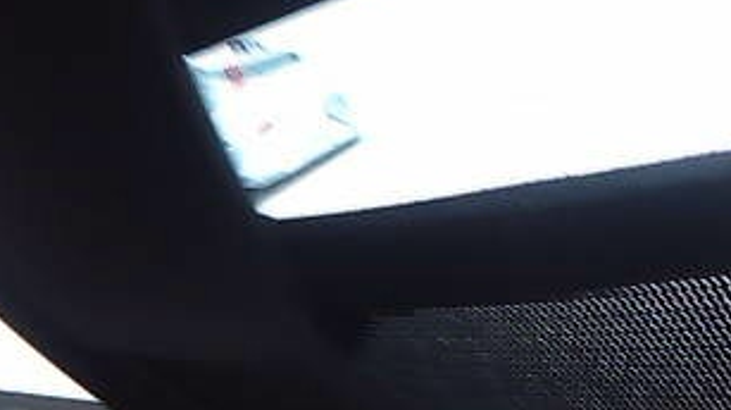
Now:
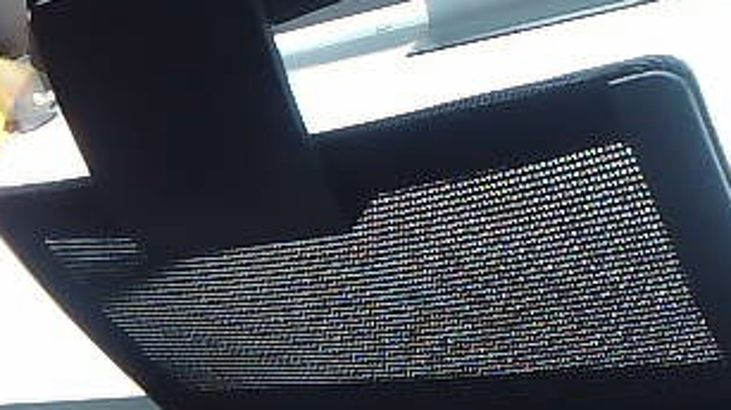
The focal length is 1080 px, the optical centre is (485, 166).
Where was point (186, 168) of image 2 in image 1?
[100, 252]
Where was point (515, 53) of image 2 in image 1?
out of view
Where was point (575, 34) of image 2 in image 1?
out of view
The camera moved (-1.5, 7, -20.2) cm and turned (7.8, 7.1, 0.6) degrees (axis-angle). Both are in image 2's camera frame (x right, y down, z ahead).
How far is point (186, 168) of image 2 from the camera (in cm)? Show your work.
Same point in image 1: (100, 252)
Lens distortion: small
With the camera's turn undone = (100, 252) rotated by (-7.8, -7.1, -0.6) degrees = (-67, 417)
Parallax in x = -67 - 186 = -253 px
Pixels from centre = -67 - 485 = -552 px
Depth = (focal length × move right - pixels from centre × move ahead) / parallax = (1080 × (-1.5) - (-552) × (-20.2)) / (-253) = (-1620 - 11150.4) / (-253) = -12770.4 / (-253) = 50.5 cm
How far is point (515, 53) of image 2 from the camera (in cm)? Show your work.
Same point in image 1: out of view, so can't triangulate
Estimated depth ≈ 116.6 cm
